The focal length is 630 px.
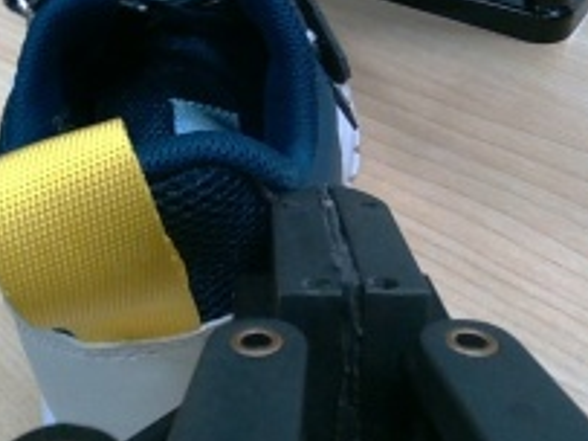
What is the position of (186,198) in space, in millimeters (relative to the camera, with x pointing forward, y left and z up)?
(91, 16, 3)

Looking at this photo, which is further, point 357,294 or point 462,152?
point 462,152

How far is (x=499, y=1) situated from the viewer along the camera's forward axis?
0.866ft

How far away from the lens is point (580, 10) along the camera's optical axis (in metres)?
0.261

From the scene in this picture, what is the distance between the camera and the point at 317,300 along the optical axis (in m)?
0.077

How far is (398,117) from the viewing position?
242 millimetres

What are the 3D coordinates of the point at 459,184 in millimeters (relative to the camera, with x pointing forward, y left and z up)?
(217, -56, 13)

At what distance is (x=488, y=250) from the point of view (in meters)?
0.199

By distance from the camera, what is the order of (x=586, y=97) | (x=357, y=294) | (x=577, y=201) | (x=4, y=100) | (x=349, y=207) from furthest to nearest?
(x=4, y=100)
(x=586, y=97)
(x=577, y=201)
(x=349, y=207)
(x=357, y=294)

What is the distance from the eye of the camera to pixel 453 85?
0.251m

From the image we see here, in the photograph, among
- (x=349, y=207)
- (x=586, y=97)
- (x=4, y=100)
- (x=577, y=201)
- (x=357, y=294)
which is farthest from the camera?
(x=4, y=100)

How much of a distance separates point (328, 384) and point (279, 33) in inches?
2.49

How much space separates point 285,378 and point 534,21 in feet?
0.783

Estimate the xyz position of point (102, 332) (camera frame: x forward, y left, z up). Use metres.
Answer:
(0.098, 0.030, -0.017)

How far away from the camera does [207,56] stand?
15.4cm

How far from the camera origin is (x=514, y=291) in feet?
0.620

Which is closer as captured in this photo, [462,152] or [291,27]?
[291,27]

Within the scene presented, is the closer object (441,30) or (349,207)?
(349,207)

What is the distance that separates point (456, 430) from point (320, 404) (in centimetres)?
2.2

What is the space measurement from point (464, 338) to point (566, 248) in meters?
0.139

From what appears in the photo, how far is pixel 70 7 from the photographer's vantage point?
0.412 feet

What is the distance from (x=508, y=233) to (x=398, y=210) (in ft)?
0.116
